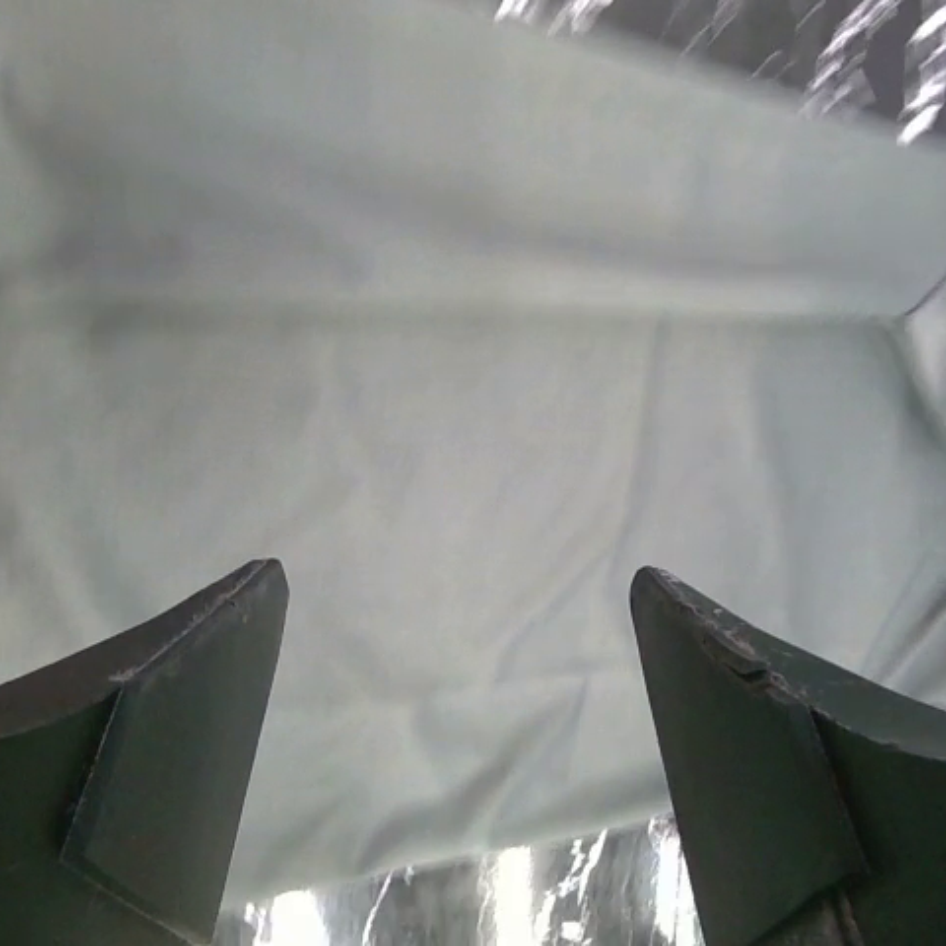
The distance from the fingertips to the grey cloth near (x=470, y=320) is 147 millimetres.
